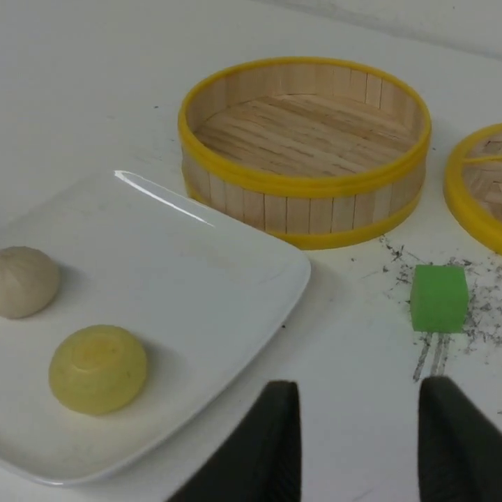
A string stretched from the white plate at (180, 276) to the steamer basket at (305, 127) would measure 18cm.
